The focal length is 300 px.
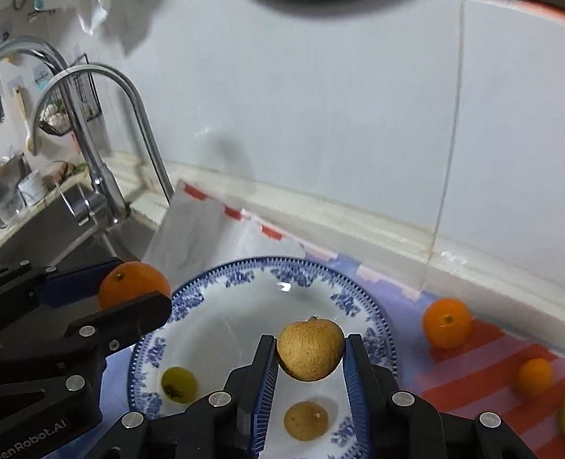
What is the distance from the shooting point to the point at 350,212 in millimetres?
268

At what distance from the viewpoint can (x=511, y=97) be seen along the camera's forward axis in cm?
12.5

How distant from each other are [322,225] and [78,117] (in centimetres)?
42.1

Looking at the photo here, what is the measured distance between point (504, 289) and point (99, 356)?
0.264 metres

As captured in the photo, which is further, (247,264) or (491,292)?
(247,264)

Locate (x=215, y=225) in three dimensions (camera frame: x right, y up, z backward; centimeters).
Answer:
(-7.0, 0.5, -30.5)

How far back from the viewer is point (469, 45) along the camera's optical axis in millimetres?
125

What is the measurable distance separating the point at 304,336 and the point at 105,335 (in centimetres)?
8.2

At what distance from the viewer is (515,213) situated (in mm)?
160

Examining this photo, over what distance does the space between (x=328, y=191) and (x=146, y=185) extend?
394 mm

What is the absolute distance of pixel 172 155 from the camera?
0.431m

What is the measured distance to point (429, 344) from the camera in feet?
0.668

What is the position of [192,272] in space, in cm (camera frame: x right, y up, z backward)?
(-9.4, -4.2, -29.6)

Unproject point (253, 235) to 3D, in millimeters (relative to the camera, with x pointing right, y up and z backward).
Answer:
(-30, -6, -310)

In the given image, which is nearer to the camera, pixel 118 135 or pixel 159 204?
pixel 159 204

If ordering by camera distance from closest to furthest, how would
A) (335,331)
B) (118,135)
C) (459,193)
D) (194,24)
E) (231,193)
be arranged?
(335,331) → (459,193) → (194,24) → (231,193) → (118,135)

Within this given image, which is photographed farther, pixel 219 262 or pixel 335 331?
pixel 219 262

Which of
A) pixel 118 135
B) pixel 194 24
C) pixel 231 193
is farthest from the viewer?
pixel 118 135

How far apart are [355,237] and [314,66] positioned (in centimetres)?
15.2

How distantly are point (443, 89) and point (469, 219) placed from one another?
98 mm

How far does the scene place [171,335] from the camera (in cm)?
24.3

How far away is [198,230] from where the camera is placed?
0.294 m

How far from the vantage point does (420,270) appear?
22.9 centimetres
